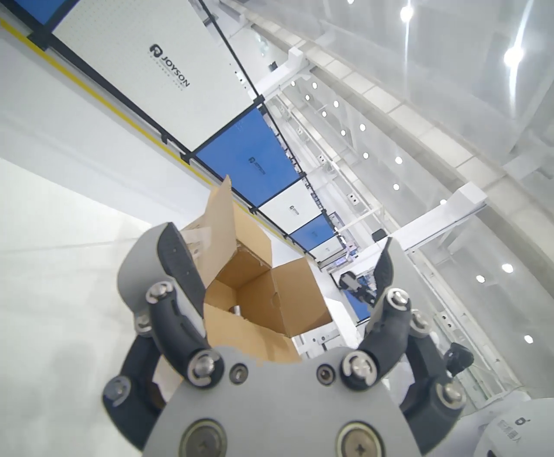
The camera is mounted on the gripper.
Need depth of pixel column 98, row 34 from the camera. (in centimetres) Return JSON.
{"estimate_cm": 140.9}
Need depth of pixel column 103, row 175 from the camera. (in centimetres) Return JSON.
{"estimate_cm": 128.7}
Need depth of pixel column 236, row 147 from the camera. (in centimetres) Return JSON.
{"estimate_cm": 267.7}
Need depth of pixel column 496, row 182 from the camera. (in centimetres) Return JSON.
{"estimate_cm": 537.0}
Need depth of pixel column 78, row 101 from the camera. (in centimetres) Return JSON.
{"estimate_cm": 139.9}
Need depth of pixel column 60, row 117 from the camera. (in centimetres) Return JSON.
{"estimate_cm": 119.7}
